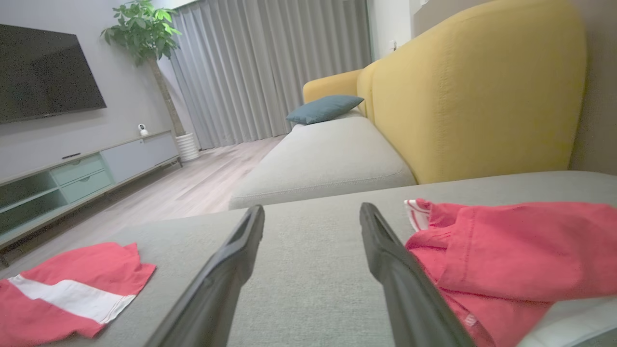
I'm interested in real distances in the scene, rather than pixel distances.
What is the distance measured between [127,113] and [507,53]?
347.8 cm

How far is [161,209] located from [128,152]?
1.08 meters

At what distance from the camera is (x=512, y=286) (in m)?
0.17

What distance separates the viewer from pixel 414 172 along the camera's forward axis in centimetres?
67.7

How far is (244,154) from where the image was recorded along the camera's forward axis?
10.161ft

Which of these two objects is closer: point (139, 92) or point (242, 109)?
point (139, 92)

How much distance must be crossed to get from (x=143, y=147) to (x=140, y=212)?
3.616 feet

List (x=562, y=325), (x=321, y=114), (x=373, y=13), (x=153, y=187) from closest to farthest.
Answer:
(x=562, y=325)
(x=321, y=114)
(x=153, y=187)
(x=373, y=13)

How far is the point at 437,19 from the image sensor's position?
1.15 meters

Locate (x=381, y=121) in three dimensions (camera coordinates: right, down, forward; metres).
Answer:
(0.368, -0.364, 1.203)

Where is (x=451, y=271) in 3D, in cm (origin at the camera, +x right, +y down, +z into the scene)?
(11.6, 6.4, 19.1)

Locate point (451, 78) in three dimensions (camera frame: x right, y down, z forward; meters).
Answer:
(0.288, -0.232, 0.473)

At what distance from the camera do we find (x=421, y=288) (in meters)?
0.07

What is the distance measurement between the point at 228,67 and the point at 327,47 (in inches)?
59.33

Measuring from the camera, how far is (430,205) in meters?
0.28

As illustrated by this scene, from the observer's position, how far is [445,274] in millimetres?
191

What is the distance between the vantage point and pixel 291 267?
0.29m

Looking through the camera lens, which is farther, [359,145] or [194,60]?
[194,60]

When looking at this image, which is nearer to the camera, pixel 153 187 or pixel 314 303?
pixel 314 303

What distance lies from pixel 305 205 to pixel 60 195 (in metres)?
2.31

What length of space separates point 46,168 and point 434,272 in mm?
2528

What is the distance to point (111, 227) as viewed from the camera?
64.57 inches

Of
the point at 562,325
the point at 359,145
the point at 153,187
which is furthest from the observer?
the point at 153,187
